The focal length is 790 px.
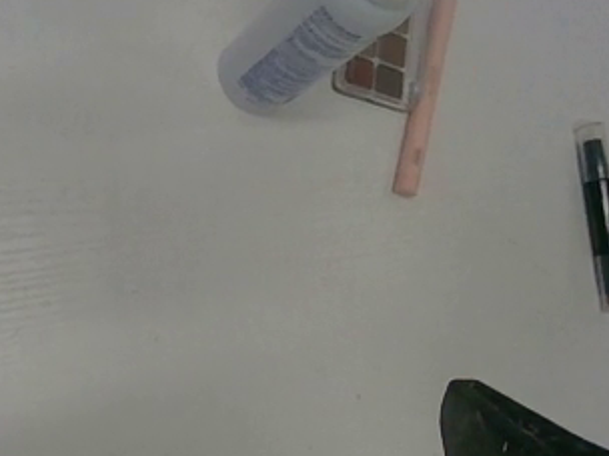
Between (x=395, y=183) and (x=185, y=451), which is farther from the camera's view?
(x=395, y=183)

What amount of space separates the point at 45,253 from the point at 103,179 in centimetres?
4.7

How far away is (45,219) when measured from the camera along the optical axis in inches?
14.35

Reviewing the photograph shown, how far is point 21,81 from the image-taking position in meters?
0.370

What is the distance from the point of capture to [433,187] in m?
0.471

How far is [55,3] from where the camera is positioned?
0.384 m

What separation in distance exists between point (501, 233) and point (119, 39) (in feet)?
0.825

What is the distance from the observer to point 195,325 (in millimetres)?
390

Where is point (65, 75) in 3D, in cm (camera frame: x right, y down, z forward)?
(-11.7, -7.4, 38.0)

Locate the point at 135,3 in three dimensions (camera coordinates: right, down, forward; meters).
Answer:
(-0.086, -0.114, 0.403)

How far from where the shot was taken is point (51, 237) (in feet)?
1.196

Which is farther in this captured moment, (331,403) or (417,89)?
(417,89)

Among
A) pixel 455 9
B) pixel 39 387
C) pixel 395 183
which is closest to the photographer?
pixel 39 387

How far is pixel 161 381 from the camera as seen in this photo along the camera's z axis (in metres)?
0.377

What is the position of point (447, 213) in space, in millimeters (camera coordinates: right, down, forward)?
(83, -8, 472)

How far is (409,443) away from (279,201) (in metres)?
0.153

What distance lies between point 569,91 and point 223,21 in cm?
24.1

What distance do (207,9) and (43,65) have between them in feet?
0.309

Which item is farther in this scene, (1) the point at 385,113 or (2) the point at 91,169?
(1) the point at 385,113

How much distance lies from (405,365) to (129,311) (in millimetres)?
161

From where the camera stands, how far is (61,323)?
360 millimetres

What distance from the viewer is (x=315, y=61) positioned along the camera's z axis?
0.357 meters

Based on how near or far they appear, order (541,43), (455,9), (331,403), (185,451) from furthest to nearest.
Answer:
(541,43)
(455,9)
(331,403)
(185,451)
